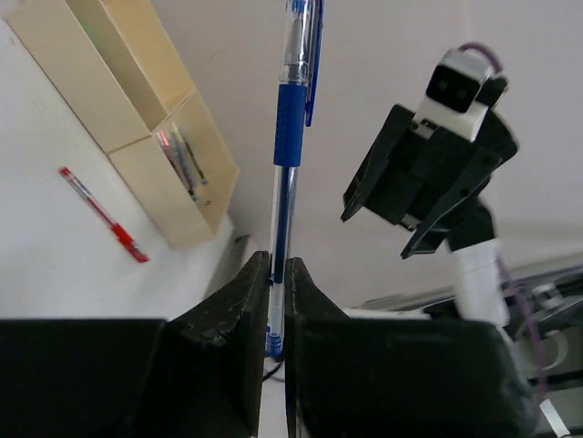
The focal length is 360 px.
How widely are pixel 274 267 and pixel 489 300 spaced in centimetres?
47.6

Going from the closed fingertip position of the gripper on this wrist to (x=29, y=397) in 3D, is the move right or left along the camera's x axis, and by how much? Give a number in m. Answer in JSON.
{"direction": "left", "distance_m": 0.016}

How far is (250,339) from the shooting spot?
0.074m

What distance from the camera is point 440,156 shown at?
326mm

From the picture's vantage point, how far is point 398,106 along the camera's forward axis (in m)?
0.324

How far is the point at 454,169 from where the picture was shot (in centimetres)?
32.4

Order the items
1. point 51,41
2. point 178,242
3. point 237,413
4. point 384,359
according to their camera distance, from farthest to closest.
1. point 178,242
2. point 51,41
3. point 237,413
4. point 384,359

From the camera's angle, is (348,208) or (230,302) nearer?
(230,302)

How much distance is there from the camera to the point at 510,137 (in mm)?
367

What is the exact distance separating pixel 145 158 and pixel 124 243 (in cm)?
10.9

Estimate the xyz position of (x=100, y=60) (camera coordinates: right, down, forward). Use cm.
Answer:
(-20.7, -17.5, 38.5)

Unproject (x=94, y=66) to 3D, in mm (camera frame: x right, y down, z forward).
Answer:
(-216, -171, 388)

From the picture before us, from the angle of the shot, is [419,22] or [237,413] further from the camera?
[419,22]

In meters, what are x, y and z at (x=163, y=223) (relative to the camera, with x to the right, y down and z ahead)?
(-0.182, 0.001, 0.508)

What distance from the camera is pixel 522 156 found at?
0.717 meters

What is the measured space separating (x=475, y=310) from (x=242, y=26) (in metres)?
0.620

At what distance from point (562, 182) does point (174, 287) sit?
30.90 inches

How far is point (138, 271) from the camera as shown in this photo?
0.451m

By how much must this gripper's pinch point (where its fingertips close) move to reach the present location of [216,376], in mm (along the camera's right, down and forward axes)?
(-5, 6, -98)

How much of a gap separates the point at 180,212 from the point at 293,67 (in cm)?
40.7

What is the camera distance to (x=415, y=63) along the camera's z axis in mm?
658

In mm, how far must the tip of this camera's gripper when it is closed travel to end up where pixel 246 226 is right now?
708

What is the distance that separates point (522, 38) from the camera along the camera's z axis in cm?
62.2

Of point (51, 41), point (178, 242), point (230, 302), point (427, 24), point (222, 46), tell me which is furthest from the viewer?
point (222, 46)

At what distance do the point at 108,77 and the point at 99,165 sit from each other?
108 millimetres

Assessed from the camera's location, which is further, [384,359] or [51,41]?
[51,41]

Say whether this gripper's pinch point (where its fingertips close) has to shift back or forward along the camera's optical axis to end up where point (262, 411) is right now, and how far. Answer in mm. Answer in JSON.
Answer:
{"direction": "back", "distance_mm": 43}
